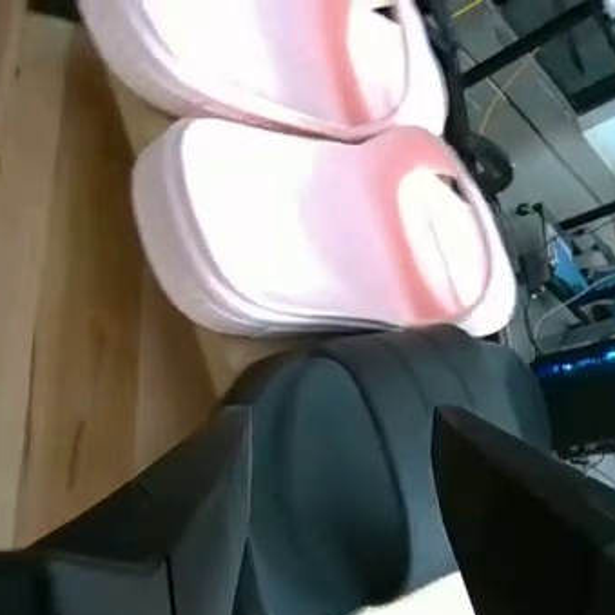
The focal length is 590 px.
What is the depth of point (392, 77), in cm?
29.3
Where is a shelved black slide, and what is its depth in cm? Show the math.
Position in the image: (338, 463)
Edge pixels: (371, 333), (398, 597)
Size in the image = sqrt((398 - 371)^2 + (597 - 333)^2) = 265 px
Real size: about 9.0 cm
Distance = focal length * real size / size in the image = 590 * 9.0 / 265 = 20.0 cm
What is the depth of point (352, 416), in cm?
19.7
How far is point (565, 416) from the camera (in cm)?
269.8
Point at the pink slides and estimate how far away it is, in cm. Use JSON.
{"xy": [320, 238], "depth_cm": 24.2}
